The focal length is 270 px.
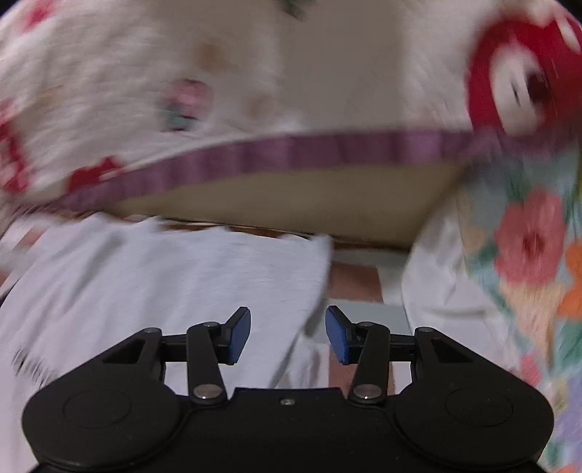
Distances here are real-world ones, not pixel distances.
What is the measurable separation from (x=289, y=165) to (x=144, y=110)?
0.723 ft

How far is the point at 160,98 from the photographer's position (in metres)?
0.290

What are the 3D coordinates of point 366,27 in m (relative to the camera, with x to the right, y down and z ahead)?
(0.087, -0.247, 0.211)

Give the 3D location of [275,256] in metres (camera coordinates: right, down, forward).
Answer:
(-0.015, 0.005, 0.374)

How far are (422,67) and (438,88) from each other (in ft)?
0.097

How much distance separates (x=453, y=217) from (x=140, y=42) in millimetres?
493

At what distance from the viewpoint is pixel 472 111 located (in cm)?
21.8

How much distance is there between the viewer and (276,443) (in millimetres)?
43

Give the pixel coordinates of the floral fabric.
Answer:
(527, 255)

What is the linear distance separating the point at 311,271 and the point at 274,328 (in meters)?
0.100

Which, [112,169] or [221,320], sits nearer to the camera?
[221,320]

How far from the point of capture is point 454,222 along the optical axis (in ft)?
1.077

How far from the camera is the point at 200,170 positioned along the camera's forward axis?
1.136 ft

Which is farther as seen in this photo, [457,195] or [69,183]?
[69,183]

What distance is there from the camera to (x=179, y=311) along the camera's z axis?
291mm

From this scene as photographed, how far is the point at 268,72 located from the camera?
0.262m

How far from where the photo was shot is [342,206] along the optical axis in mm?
368

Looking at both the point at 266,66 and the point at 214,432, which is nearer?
the point at 214,432

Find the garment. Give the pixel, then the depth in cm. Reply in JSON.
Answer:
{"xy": [164, 276], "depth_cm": 33.3}
